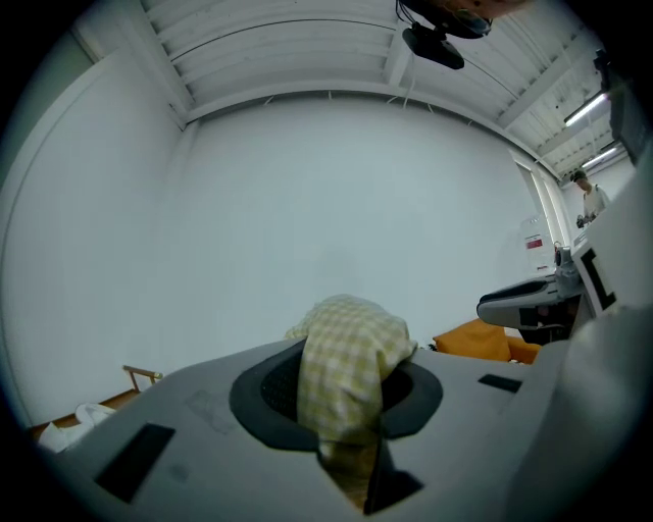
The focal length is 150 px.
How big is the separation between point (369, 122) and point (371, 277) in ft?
3.845

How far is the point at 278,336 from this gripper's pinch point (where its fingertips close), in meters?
0.695

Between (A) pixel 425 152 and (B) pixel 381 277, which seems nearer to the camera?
(B) pixel 381 277

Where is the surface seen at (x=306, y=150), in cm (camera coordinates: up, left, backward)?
(69.7, 13.5, -85.2)

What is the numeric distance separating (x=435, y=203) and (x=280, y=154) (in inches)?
40.95

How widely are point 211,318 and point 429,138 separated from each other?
201.0 centimetres

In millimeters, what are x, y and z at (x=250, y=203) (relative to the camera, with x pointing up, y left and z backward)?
(315, 428, -773)

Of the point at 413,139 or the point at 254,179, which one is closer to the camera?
the point at 254,179

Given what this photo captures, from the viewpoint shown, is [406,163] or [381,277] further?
[406,163]

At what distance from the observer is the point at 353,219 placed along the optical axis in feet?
2.601

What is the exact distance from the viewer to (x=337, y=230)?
77.7 centimetres

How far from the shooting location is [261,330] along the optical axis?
0.676m

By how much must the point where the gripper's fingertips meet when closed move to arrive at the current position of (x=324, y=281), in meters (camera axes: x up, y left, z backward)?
(-0.052, 0.022, -0.622)

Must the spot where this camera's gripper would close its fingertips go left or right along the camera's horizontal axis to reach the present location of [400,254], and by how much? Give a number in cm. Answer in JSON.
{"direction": "right", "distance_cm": 38.0}

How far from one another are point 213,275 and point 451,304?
1.341 meters

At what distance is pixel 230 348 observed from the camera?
2.126ft

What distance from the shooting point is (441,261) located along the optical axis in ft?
2.590

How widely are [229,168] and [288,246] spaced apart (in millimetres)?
679

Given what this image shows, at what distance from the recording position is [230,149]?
0.830m

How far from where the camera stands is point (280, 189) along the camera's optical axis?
2.614ft

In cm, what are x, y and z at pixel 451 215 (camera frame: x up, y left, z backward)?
(29.7, -82.3, -84.6)

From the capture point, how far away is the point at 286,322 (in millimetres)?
690

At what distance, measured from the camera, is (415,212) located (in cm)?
82.7

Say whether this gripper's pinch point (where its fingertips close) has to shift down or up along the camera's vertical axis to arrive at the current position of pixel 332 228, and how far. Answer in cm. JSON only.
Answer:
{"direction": "up", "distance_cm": 21.3}

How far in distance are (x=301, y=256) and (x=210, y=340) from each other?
0.667 m
